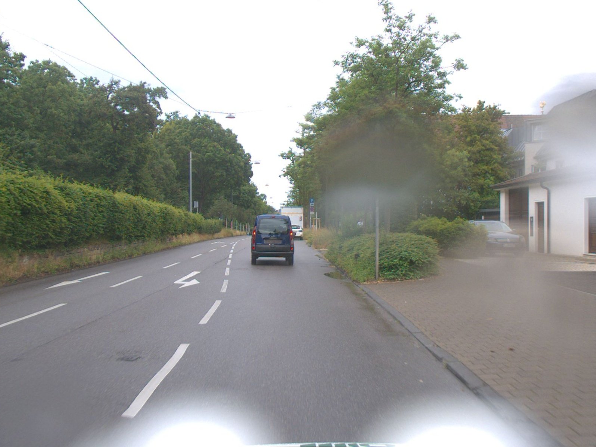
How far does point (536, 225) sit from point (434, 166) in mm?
10389

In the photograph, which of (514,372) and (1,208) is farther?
(1,208)

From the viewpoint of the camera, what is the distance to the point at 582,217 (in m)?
24.4

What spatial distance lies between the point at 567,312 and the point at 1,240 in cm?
1480

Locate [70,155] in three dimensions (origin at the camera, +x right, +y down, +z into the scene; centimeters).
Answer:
(-1638, -469, 4385)

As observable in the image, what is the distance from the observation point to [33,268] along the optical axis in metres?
17.9

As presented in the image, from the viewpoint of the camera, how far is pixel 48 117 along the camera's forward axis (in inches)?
1687

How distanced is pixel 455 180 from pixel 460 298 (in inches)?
1115

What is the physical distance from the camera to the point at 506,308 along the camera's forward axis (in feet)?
31.9

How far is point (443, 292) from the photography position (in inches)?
483

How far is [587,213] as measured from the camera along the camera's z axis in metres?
24.1

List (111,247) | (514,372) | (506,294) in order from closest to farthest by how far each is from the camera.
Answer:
(514,372), (506,294), (111,247)

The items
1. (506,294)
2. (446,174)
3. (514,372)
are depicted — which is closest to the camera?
(514,372)

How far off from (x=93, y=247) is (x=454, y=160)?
77.9ft

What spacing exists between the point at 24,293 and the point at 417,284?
888 centimetres

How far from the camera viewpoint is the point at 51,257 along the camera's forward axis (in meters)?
19.8

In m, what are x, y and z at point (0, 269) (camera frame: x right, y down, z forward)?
(-7.78, 1.14, 16.00)

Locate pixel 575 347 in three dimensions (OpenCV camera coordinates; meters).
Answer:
(3.15, 1.34, 6.73)

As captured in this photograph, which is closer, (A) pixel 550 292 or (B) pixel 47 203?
(A) pixel 550 292

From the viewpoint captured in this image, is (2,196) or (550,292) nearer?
(550,292)

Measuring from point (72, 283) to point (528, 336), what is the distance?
11951 millimetres

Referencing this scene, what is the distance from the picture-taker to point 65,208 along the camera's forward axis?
788 inches

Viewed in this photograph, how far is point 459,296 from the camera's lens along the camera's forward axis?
11406 millimetres
